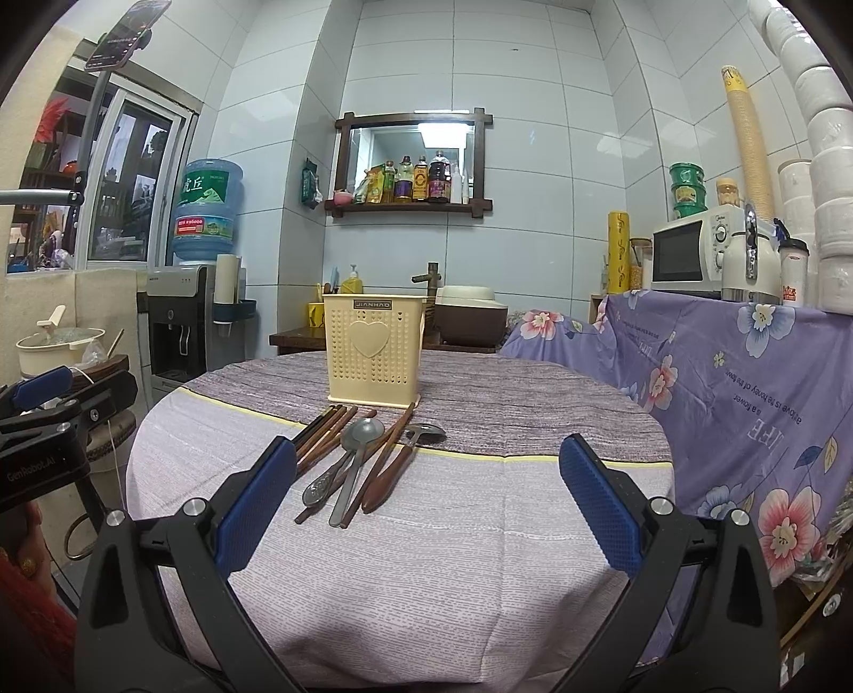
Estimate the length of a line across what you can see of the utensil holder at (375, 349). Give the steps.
Physical size: about 13.2 cm
Opposite edges: (327, 350), (420, 352)
Apparent size = sqrt((420 - 327)^2 + (352 - 350)^2) = 93 px
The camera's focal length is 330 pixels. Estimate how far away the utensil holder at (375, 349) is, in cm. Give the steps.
Depth = focal length * physical size / apparent size = 330 * 13.2 / 93 = 46.8 cm
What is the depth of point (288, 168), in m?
1.061
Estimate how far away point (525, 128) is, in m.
1.305
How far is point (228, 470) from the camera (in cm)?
24.5
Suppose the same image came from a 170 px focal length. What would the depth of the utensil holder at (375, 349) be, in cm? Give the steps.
Depth = focal length * physical size / apparent size = 170 * 13.2 / 93 = 24.1 cm
